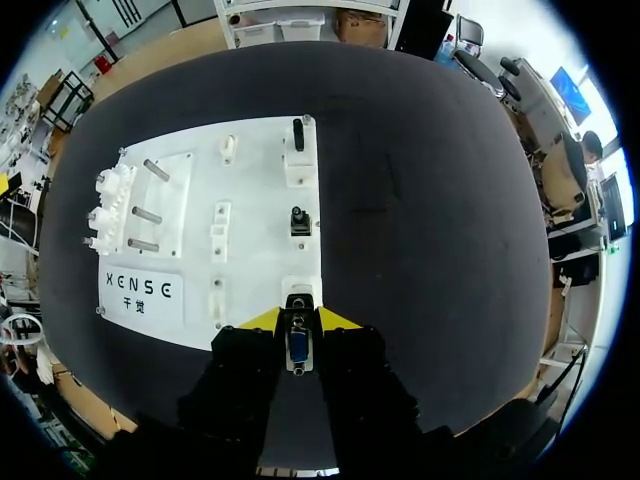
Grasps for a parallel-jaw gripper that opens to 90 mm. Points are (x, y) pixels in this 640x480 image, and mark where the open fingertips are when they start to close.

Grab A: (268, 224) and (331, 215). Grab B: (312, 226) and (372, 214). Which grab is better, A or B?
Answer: A

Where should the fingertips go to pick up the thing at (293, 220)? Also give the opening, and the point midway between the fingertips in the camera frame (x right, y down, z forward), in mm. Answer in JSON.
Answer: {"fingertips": [[279, 225], [323, 225]], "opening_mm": 38, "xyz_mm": [-6, -7, 187]}

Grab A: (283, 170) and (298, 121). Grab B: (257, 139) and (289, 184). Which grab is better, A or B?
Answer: A

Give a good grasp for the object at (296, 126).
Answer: [[284, 125], [319, 165]]

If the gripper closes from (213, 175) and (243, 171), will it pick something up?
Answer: No

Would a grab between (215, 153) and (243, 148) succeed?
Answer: Yes

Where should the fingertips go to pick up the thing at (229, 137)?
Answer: [[214, 150], [244, 148]]

